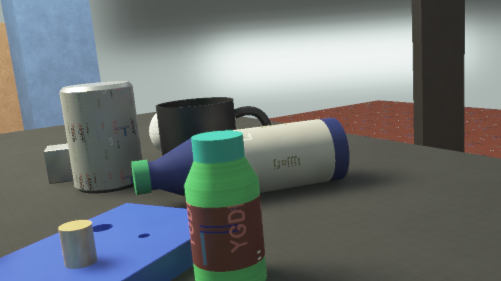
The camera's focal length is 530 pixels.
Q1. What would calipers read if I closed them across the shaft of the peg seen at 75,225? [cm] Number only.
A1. 2

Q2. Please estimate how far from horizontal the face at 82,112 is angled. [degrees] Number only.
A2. 90

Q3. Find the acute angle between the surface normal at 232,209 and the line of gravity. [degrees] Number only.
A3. 89

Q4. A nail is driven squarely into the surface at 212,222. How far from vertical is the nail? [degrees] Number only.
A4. 90

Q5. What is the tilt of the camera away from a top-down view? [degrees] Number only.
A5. 80

